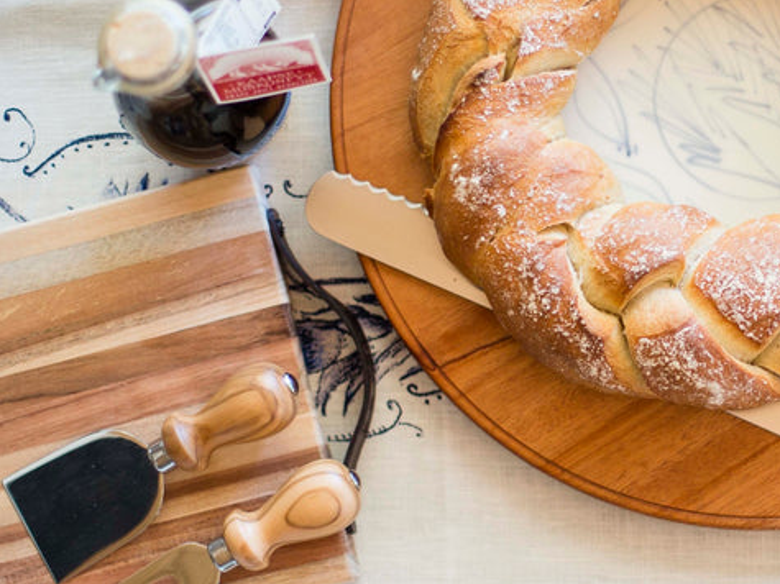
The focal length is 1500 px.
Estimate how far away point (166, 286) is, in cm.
66.6
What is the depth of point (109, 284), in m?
0.67
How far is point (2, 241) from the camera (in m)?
0.67
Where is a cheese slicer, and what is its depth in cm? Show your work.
Pixel: (135, 471)
Endpoints: (32, 530), (293, 379)
Size in pixels = sqrt((293 - 32)^2 + (530 - 379)^2) = 302 px
Actual size ≈ 12.9 cm
Depth = focal length * actual size / size in pixels = 1500 * 12.9 / 302 = 64.1 cm
